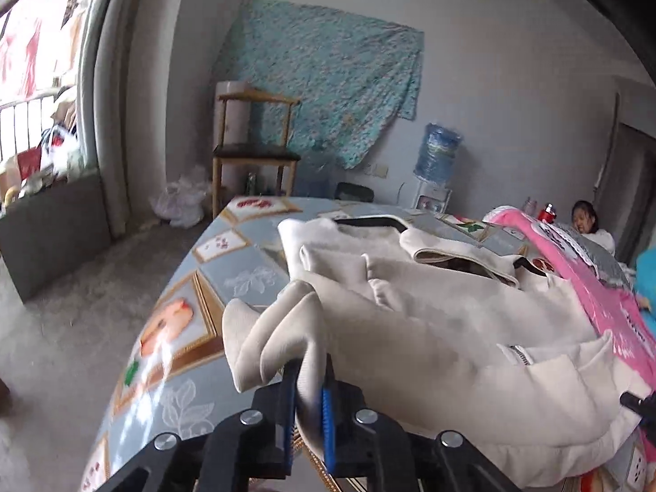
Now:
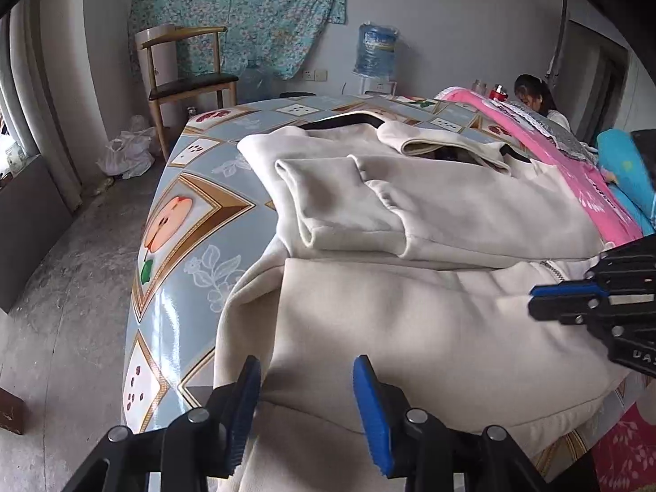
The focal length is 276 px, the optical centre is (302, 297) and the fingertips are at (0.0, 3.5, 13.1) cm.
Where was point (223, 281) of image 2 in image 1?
[188, 427]
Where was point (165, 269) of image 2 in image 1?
[145, 383]
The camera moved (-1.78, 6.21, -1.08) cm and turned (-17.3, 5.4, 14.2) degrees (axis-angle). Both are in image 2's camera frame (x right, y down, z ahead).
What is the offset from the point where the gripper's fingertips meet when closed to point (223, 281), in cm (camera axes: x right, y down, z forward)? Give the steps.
In image 1: (188, 427)
Lens distortion: too large to triangulate
Estimated depth ≈ 17.1 cm
Right of the camera = (x - centre x) · depth / focal length = (223 - 302) · 17.1 / 276 = -4.9 cm
Down from the camera = (y - centre y) · depth / focal length = (281 - 297) · 17.1 / 276 = -1.0 cm
Offset = (right, down, depth) - fingertips = (-4.9, -1.0, 17.1) - (0.0, 3.5, 13.1) = (-4.9, -4.5, 4.0) cm
Between the fingers? no
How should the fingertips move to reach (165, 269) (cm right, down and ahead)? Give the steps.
In image 1: (145, 383)
Lens distortion: too large to triangulate
Estimated depth ≈ 18.9 cm
Right of the camera ≈ -10.4 cm
Down from the camera ≈ -2.1 cm
Offset = (right, down, depth) - fingertips = (-10.4, -2.1, 18.9) - (0.0, 3.5, 13.1) = (-10.4, -5.6, 5.8) cm
Between the fingers? no
